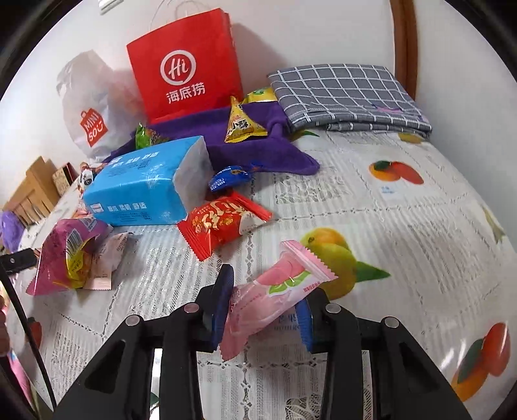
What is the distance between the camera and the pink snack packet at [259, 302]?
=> ~100 millimeters
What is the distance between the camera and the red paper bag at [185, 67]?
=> ~301 millimeters
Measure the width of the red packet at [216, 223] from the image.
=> ~38 millimeters
